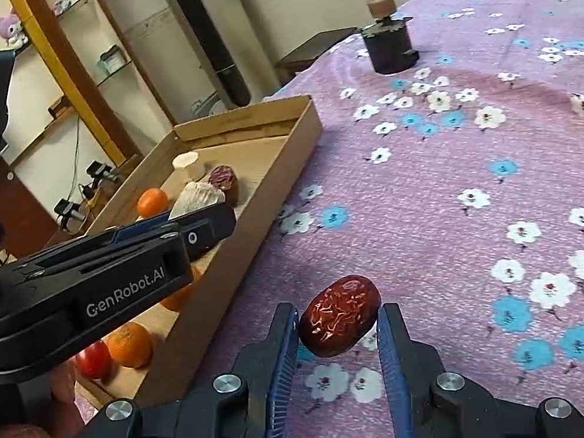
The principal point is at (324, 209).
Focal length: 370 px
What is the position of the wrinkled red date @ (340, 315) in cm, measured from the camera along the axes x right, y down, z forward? [0.2, 3.1, 11.7]
